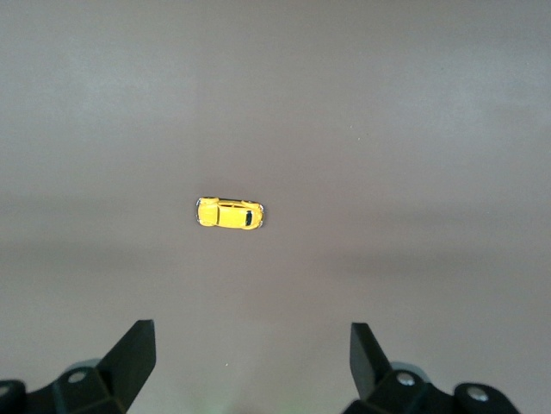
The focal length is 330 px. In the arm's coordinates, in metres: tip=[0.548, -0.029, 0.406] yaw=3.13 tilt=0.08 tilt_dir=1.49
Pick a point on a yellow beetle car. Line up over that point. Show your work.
Yellow beetle car: at (226, 213)
Going straight down, the gripper lands at: (270, 197)
Gap right in the image ≈ -0.069 m
Gap up in the image ≈ -0.020 m
Image right, in the arm's axes = (cos(yaw), sin(yaw)) = (cos(3.13), sin(3.13)) = (-1.000, 0.012)
Image up, in the arm's axes = (-sin(yaw), cos(yaw)) = (-0.012, -1.000)
Move = gap right * image right + gap up * image up = -0.069 * (-1.000, 0.012) + (-0.020) * (-0.012, -1.000) = (0.069, 0.019) m
Target = tip + move = (0.548, -0.029) + (0.069, 0.019) = (0.617, -0.010) m
Distance to move = sqrt(0.069^2 + 0.019^2) = 0.072 m
Lined up before moving (within 0.02 m)? 0.072 >= 0.02, so no
